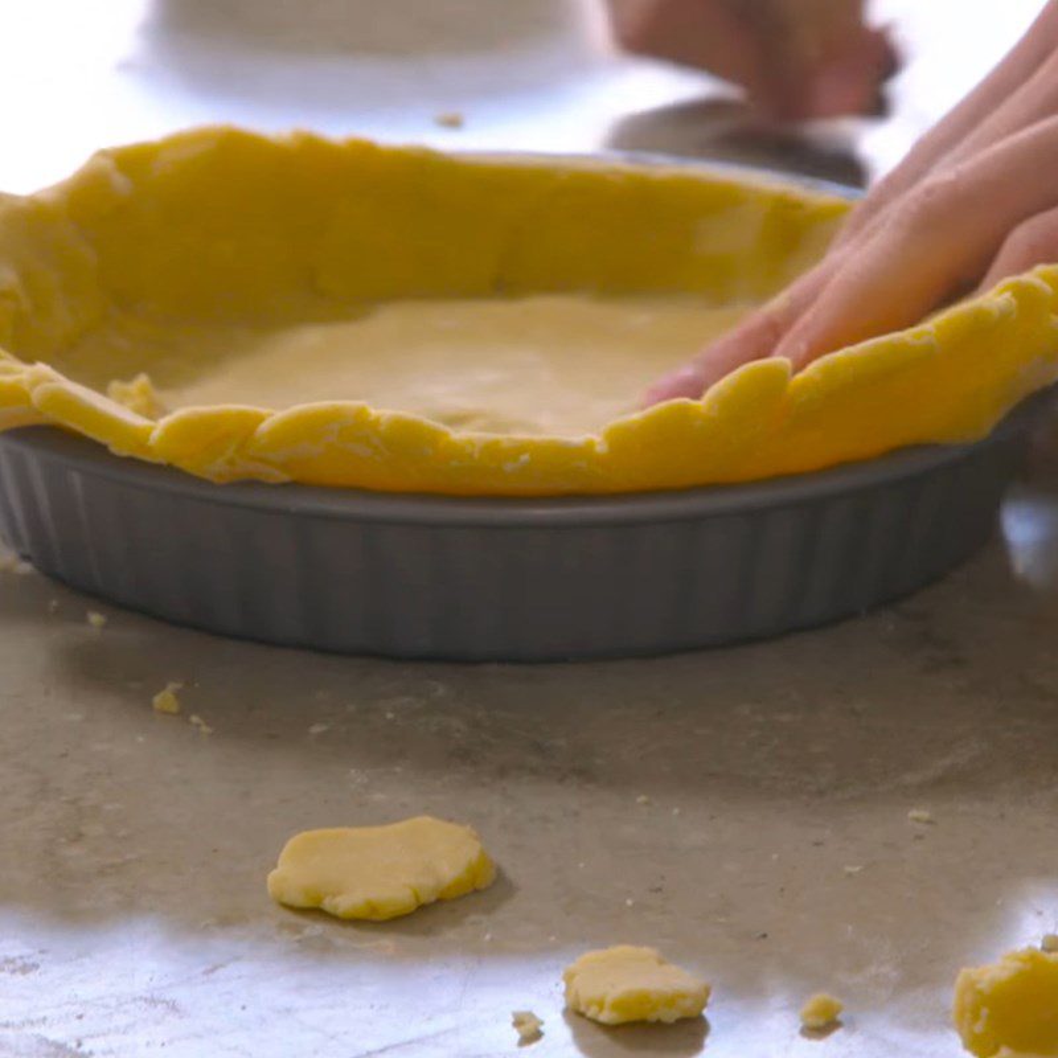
1. How far does the yellow dough at (380, 869) extend at its longest in inches? Answer in JSON.
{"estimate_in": 2.0}
